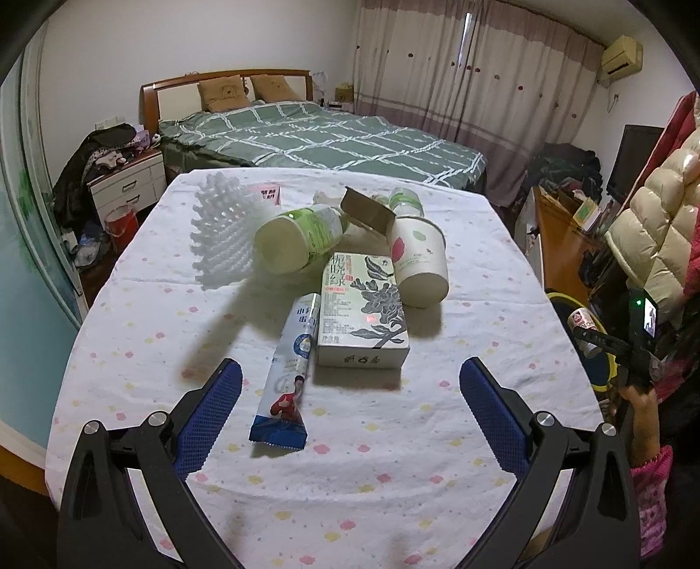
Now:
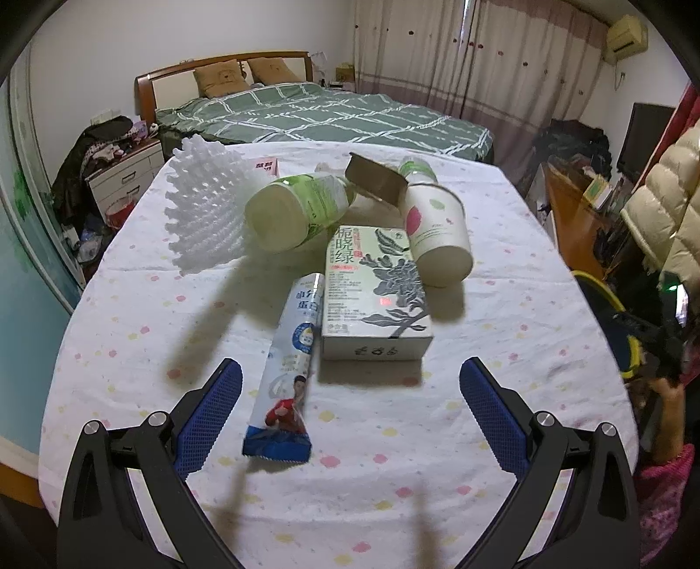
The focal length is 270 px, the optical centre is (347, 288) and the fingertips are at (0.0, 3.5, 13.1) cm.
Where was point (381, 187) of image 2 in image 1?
[372, 219]
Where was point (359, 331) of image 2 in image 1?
[348, 342]
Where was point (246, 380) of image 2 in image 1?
[251, 381]
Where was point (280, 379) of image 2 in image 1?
[283, 379]
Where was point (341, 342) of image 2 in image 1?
[333, 350]
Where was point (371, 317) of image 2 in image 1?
[358, 331]
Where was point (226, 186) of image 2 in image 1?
[240, 215]
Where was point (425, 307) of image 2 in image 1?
[404, 324]
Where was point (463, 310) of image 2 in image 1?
[440, 328]
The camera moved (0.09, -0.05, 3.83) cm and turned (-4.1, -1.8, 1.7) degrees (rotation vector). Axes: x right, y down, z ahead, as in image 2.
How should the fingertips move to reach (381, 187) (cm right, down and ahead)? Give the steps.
Match in image 1: (372, 219)
Lens distortion: too large to triangulate
Estimated depth ≈ 25.5 cm
Right of the camera ≈ 3.4 cm
Down from the camera ≈ -10.1 cm
From the fingertips = (right, down, depth) − fingertips = (3.4, -10.1, 25.5) − (0.0, 3.5, 13.1) = (3.4, -13.6, 12.4) cm
Between the fingers? no
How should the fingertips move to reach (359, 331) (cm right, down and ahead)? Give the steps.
Match in image 1: (348, 342)
Lens distortion: small
Without the rotation = (348, 342) rotated by (4.1, 1.8, -1.7) degrees = (358, 322)
Shift in y = 322 − 331 = -9 px, too small to triangulate
Estimated depth ≈ 16.4 cm
Right of the camera = (x − centre x) × depth / focal length = (359 − 347) × 16.4 / 270 = 0.7 cm
Down from the camera = (y − centre y) × depth / focal length = (331 − 288) × 16.4 / 270 = 2.6 cm
From the fingertips = (right, down, depth) − fingertips = (0.7, 2.6, 16.4) − (0.0, 3.5, 13.1) = (0.7, -0.9, 3.3) cm
Between the fingers? no
